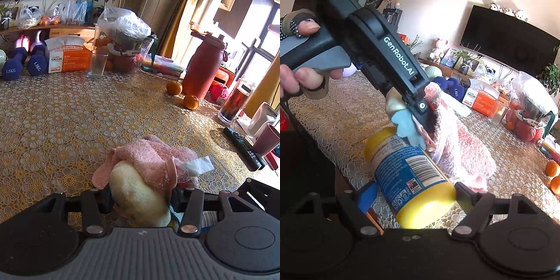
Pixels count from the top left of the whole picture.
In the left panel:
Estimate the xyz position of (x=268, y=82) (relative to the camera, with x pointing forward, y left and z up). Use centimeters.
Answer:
(74.0, -82.3, 37.9)

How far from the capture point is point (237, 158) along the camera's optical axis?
36.7 cm

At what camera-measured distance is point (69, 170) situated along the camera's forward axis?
0.211 metres

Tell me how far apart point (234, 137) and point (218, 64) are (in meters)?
0.253

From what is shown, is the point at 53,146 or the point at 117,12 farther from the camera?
the point at 117,12

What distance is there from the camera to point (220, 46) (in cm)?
40.1

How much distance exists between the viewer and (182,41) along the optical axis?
139.1 centimetres

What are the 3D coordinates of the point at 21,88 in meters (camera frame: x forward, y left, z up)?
(0.303, 0.290, 0.127)

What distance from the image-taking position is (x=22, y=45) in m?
1.018

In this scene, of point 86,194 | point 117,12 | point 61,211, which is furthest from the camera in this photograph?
point 117,12

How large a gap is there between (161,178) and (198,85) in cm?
48.6

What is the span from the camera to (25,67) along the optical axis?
37.7cm

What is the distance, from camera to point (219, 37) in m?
0.414

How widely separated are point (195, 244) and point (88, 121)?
28.3 cm

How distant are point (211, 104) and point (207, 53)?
0.666 ft

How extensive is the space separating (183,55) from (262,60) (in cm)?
171.8

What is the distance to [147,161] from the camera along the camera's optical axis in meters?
0.125

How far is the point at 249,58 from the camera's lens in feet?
6.768

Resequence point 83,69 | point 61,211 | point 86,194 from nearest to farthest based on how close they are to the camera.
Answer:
point 61,211 < point 86,194 < point 83,69

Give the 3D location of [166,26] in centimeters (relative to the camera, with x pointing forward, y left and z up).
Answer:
(135.2, -26.3, 117.2)

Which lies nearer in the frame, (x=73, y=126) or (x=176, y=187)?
(x=176, y=187)

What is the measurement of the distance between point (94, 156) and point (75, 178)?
0.049 metres

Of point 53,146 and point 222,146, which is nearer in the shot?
point 53,146
